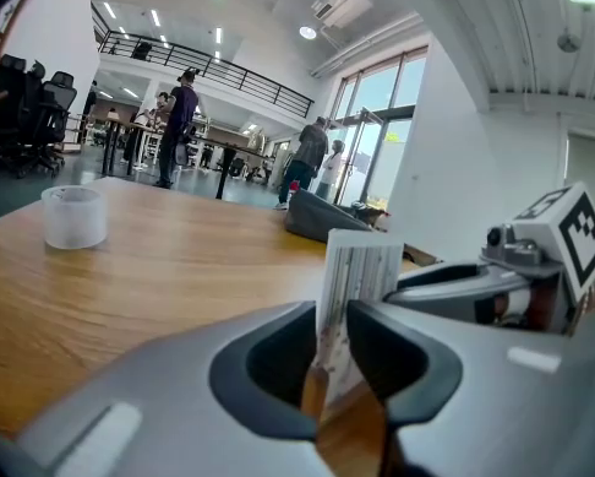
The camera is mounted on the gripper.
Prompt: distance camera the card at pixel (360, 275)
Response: 0.11 m

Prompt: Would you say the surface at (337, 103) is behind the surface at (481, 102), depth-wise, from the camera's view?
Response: yes

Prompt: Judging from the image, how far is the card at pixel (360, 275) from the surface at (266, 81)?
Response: 6.50 m

